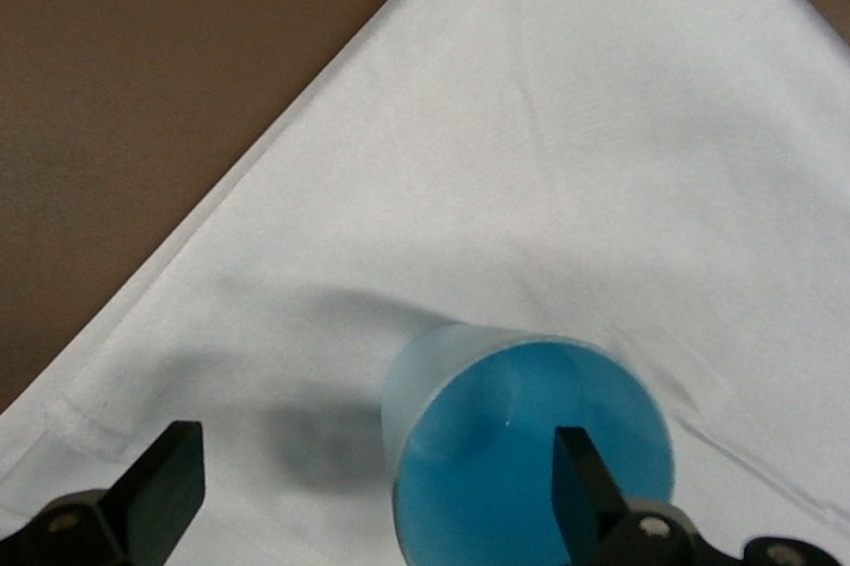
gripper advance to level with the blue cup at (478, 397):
67 mm
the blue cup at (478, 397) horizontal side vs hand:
right
